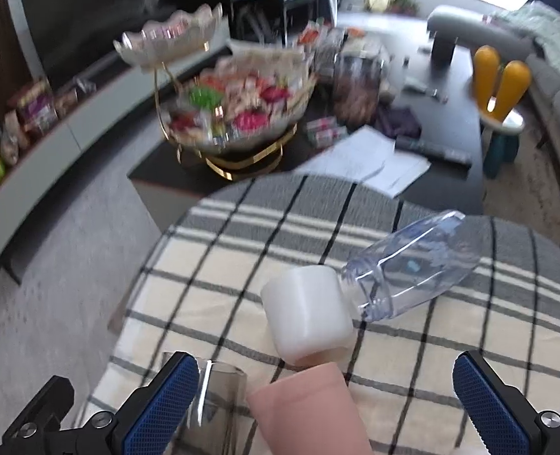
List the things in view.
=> There are upside-down white and pink cups, a clear ridged container, a shiny metallic cup, a checked cloth, a tiered tray, a jar, papers and gripper fingers.
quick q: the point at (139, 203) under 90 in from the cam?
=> Yep.
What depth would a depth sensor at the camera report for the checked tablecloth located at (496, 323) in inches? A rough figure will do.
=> 9 in.
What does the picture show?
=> A gripper's blue-tipped fingers are near several cups on a checked tablecloth, with a tiered tray of wrapped items on a dark surface behind.
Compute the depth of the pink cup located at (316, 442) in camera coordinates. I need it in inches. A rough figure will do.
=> 6 in.
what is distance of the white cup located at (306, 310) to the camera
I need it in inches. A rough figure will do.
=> 9 in.
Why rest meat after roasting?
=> Resting lets the juices settle, so less runs out when the meat is cut.
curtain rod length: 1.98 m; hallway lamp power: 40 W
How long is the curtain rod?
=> 1.98 m
